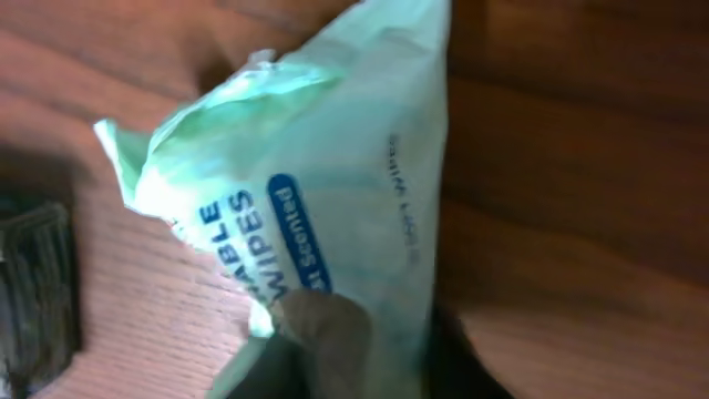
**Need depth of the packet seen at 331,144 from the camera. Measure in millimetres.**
65 millimetres

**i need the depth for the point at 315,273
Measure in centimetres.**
6.7 centimetres

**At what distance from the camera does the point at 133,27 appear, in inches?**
3.4 inches

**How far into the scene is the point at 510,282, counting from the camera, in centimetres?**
9.7 centimetres

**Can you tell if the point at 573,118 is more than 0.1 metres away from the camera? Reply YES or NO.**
NO

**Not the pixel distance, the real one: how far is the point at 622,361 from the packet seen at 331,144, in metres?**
0.104 metres

